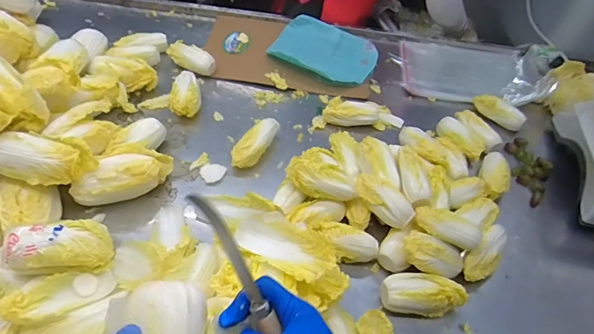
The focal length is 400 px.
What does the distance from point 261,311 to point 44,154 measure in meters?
0.452

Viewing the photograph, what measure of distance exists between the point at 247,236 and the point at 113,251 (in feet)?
0.683

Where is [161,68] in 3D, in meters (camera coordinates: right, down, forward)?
(-0.340, -0.247, 1.001)

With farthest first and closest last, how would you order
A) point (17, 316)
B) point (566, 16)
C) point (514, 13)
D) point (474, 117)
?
1. point (514, 13)
2. point (566, 16)
3. point (474, 117)
4. point (17, 316)

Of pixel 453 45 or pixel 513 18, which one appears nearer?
pixel 453 45

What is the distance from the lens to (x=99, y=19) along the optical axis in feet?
3.667

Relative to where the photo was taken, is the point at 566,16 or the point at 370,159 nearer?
the point at 370,159

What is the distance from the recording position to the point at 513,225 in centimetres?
74.2

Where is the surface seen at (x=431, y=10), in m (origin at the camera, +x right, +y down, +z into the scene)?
(0.378, -0.441, 1.127)

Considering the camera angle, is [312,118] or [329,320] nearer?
[329,320]

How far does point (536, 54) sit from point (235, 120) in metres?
0.828

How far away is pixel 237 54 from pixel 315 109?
0.277m

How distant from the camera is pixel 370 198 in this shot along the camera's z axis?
654 mm

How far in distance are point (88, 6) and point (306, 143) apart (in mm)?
808

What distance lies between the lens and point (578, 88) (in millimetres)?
885

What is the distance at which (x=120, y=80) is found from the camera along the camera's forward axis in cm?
85.3

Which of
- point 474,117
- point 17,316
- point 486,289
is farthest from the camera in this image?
point 474,117

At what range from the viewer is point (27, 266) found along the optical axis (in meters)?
0.537

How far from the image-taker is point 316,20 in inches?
45.18

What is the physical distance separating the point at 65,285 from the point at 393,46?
954 millimetres

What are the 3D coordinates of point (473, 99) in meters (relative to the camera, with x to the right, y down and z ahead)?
(0.417, -0.159, 0.946)

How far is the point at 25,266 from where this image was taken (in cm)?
53.7

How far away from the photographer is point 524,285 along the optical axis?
651mm
